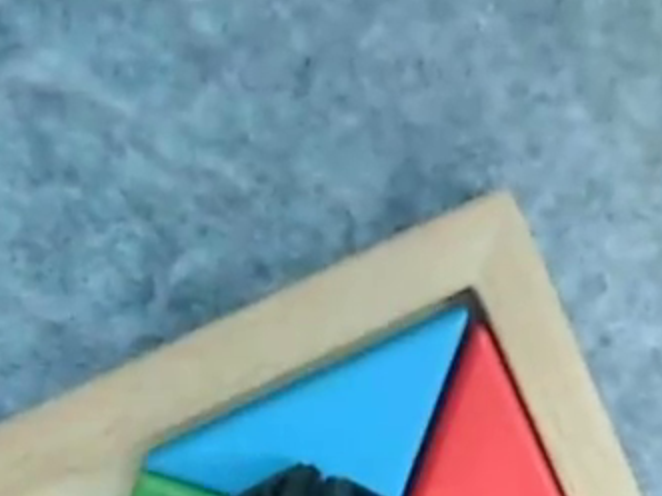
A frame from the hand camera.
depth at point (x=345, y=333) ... 119 mm
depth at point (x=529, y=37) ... 125 mm
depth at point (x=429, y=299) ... 119 mm
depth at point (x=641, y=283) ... 127 mm
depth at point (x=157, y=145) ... 125 mm
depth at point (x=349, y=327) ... 119 mm
